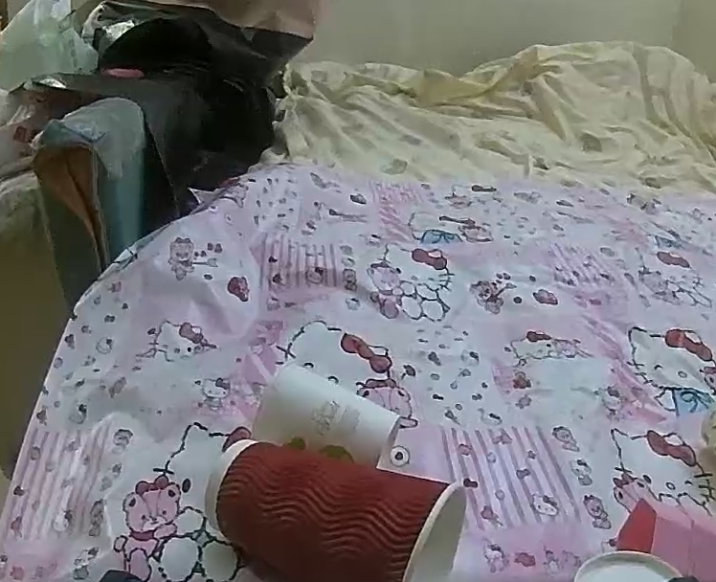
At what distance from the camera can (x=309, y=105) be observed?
54.16 inches

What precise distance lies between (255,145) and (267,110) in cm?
16.3

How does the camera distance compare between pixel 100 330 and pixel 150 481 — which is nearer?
pixel 150 481

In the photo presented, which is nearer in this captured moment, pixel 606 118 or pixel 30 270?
pixel 30 270

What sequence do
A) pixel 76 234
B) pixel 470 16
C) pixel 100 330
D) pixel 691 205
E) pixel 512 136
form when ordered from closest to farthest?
pixel 100 330
pixel 76 234
pixel 691 205
pixel 512 136
pixel 470 16

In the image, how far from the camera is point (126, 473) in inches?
14.11

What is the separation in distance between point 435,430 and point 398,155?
810 mm

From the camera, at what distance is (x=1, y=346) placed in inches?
31.09

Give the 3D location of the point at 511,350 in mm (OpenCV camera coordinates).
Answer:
(140, 53, 527)

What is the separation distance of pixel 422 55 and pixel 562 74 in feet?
1.315

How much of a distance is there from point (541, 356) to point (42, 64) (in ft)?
3.470

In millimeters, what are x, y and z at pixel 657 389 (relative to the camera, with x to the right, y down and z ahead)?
(268, 80, 477)

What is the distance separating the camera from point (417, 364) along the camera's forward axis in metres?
0.504

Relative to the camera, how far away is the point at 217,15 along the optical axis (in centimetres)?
117.6

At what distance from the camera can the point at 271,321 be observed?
556 millimetres

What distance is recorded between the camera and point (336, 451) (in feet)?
1.133

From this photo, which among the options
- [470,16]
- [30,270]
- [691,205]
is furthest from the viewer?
[470,16]

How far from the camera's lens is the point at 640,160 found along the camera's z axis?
1217mm

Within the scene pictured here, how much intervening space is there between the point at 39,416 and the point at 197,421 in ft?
0.458

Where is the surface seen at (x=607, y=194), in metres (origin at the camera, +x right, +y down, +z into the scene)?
(0.436, -0.186, 0.980)

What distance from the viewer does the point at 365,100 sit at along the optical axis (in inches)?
57.45

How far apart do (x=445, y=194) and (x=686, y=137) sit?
33.17 inches

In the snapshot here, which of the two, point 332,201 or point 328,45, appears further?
point 328,45
